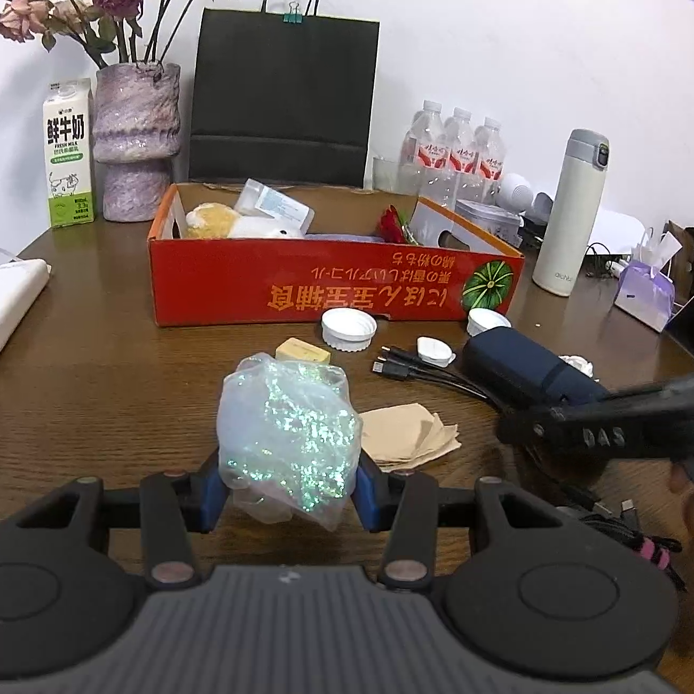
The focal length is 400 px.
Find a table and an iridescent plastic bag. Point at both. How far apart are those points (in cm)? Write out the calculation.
Table: pixel (80, 395), depth ≈ 22.6 cm
Iridescent plastic bag: pixel (285, 432), depth ≈ 12.5 cm
Gap in the image plane ≈ 13.1 cm
Depth gap = 22.6 − 12.5 = 10.1 cm
Distance = √(gap in the image plane² + depth gap²) = √(13.1² + 10.1²) = 16.5 cm
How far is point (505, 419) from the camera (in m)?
0.204
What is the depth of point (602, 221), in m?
0.632
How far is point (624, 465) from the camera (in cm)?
20.2
